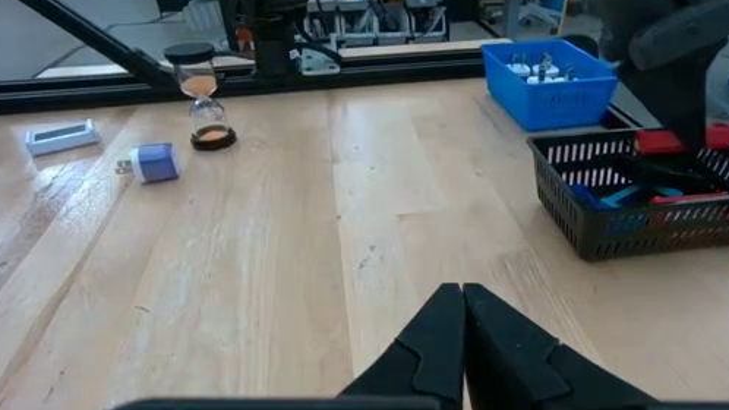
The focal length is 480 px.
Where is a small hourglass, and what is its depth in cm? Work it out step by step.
Location: (188, 56)
Opposite edges: (187, 45), (213, 150)
Size in pixels = √((213 − 187)² + (150 − 45)²) = 108 px
Physical size ≈ 10.4 cm
Depth = focal length × physical size / size in pixels = 480 × 10.4 / 108 = 46.2 cm
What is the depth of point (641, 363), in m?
0.267
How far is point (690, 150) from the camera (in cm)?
35.5
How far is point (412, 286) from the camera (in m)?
0.323
